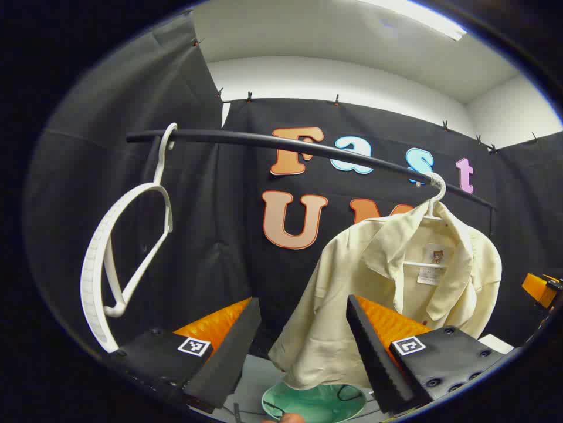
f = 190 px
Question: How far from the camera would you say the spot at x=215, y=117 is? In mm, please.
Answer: 939 millimetres

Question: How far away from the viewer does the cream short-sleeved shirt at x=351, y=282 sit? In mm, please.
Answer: 291 millimetres

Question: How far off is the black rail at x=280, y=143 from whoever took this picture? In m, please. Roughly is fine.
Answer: 0.24 metres

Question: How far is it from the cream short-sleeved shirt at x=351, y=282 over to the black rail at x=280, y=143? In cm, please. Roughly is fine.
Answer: 28 centimetres

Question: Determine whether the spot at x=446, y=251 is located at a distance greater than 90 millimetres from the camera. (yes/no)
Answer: yes

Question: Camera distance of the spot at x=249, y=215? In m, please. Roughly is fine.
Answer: 1.01 metres

